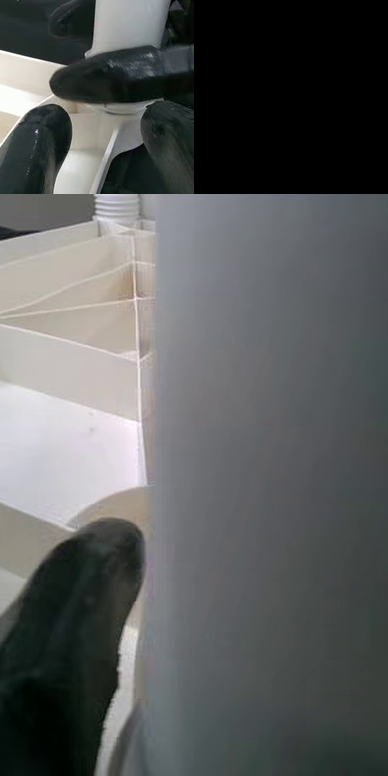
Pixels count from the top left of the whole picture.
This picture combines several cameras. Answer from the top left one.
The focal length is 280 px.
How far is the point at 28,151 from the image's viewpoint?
0.068 m

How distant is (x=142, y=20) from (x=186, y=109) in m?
0.064

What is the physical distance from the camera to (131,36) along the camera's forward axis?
0.141 metres

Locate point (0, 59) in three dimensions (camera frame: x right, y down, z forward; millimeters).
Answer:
(-73, -28, 206)

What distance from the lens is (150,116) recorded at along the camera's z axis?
3.74 inches

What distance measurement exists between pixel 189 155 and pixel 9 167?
0.043 m

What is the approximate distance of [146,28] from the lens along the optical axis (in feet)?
0.456

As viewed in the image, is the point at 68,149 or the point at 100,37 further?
the point at 100,37

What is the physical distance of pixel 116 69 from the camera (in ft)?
0.401

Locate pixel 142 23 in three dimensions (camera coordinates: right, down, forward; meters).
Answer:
(0.022, -0.036, 0.137)

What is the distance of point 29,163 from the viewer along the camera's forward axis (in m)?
0.065

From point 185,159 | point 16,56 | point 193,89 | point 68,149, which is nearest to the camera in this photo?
point 185,159

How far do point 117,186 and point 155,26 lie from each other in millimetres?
126

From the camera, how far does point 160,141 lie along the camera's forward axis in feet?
0.278

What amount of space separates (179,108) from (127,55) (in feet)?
0.150

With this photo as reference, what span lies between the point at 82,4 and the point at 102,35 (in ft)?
0.157

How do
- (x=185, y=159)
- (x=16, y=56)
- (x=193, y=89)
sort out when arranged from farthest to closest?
(x=16, y=56) → (x=193, y=89) → (x=185, y=159)

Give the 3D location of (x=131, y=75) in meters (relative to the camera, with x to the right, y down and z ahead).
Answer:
(0.015, -0.009, 0.121)

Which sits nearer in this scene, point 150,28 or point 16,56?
point 150,28

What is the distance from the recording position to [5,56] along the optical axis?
20.3 cm

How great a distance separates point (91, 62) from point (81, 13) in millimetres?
71

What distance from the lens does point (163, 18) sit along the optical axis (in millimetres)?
142

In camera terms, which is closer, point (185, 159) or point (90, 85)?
point (185, 159)
